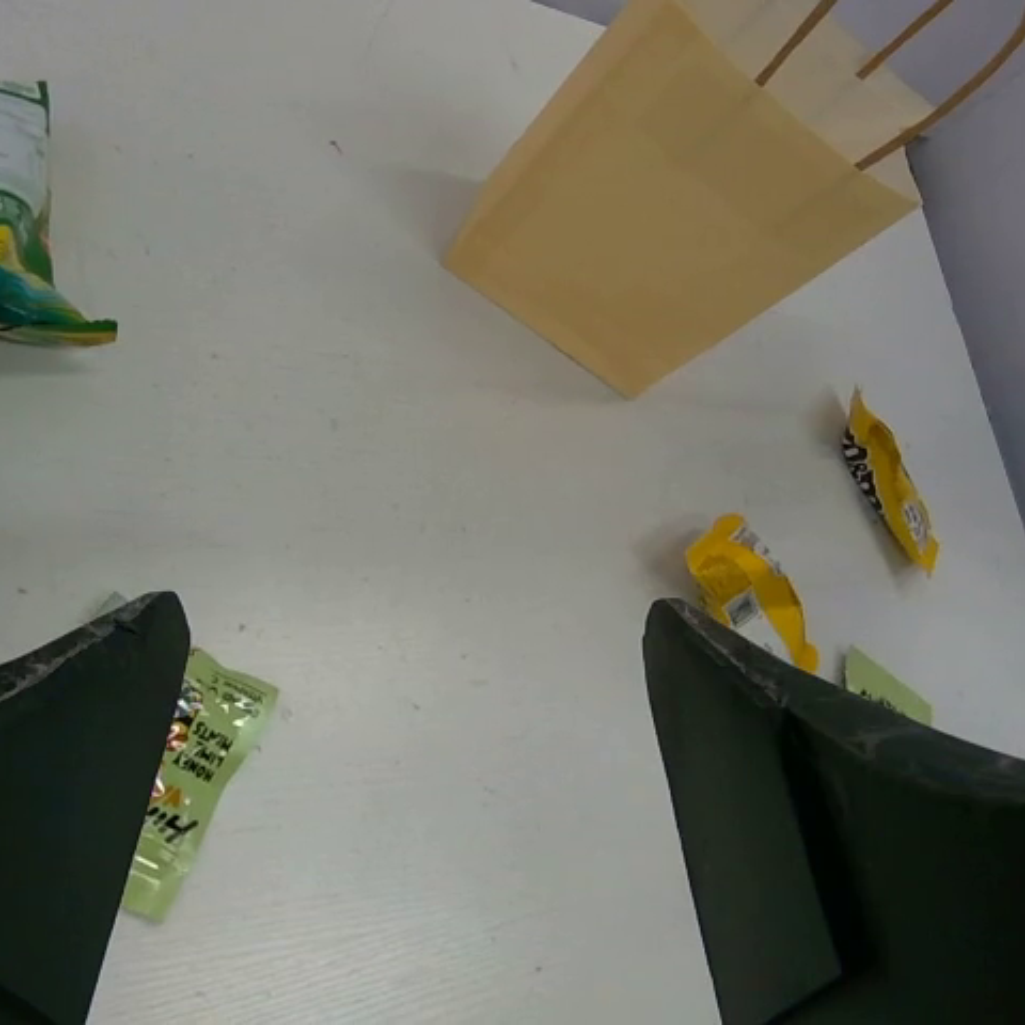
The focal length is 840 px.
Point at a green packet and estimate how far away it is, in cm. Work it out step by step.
Position in the image: (227, 705)
Opposite edges: (152, 919), (234, 672)
Apparent size = √((234 - 152)² + (919 - 672)²) = 260 px
Real size ≈ 10.5 cm
Depth = focal length · real size / apparent size = 840 · 10.5 / 260 = 33.9 cm
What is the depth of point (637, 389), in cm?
53.5
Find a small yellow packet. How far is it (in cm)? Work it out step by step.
Position in the image: (872, 453)
Opposite edges: (849, 410), (930, 570)
Apparent size = √((930 - 849)² + (570 - 410)²) = 179 px
Real size ≈ 12.8 cm
Depth = focal length · real size / apparent size = 840 · 12.8 / 179 = 60.1 cm
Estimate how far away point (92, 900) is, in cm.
11.2
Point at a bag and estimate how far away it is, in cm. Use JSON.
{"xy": [716, 154], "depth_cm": 37.2}
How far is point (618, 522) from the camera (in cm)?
50.9
